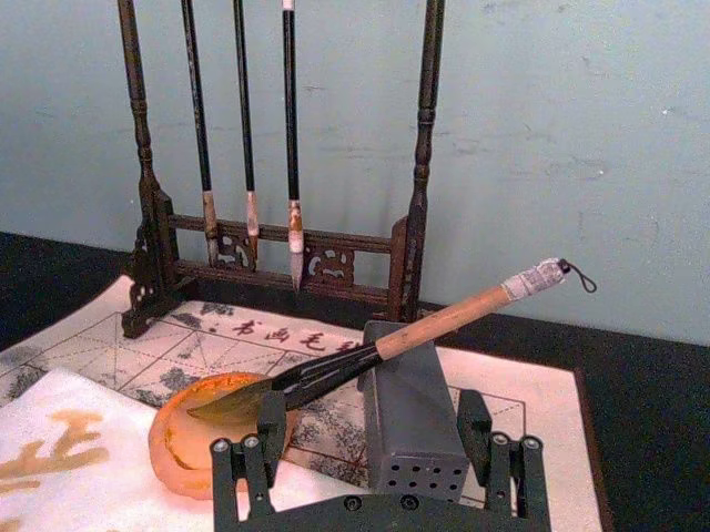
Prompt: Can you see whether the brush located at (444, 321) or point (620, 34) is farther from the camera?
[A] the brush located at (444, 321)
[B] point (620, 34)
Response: [B]

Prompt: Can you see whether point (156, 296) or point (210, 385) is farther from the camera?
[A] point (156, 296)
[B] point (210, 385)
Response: [A]

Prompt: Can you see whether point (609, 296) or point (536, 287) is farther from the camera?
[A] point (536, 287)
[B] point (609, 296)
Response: [B]

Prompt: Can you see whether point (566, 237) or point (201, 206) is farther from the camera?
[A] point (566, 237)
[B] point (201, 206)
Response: [B]

